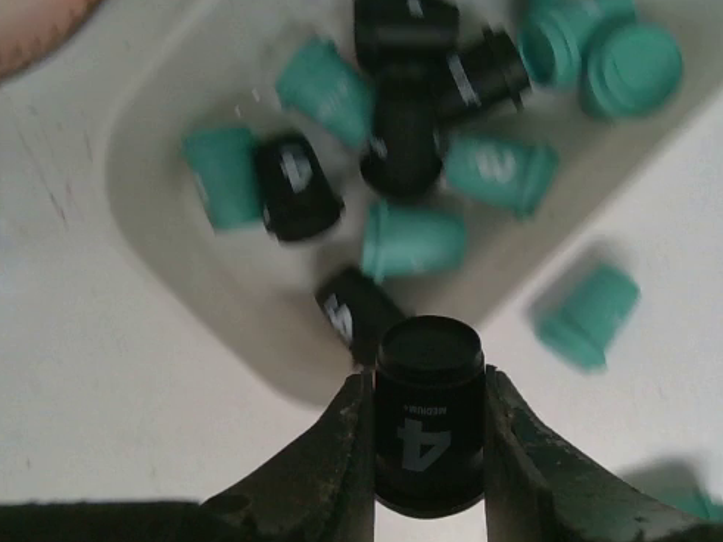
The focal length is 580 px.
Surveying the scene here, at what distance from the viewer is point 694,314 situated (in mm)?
259

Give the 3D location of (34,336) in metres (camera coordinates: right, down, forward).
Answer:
(-0.167, 0.034, 0.302)

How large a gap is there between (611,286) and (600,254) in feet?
0.086

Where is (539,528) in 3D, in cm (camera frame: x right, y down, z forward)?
(2.2, 3.1, 6.8)

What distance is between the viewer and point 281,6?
0.822 feet

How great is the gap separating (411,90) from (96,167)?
12.5cm

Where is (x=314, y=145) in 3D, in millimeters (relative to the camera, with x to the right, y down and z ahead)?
(-22, -58, 273)

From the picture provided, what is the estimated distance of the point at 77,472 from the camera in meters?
0.303

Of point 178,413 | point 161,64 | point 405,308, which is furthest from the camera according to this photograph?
point 178,413

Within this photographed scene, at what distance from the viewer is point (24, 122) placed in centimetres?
29.6

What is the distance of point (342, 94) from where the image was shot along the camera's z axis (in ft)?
0.810

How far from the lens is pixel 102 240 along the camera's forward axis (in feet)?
0.965

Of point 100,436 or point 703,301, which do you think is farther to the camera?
point 100,436

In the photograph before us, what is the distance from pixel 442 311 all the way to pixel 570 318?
59 millimetres

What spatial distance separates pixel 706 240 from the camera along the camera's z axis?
0.257 m

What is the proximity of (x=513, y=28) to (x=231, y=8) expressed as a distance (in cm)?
12.4

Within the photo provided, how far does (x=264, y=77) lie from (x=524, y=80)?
11.8 cm

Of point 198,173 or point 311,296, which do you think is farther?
point 311,296

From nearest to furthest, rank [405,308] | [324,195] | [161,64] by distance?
[161,64] → [324,195] → [405,308]

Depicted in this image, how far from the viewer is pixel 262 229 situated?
0.280 meters

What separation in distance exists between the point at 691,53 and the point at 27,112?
305mm

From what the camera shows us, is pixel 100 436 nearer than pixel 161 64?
No

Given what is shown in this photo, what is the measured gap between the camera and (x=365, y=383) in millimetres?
129
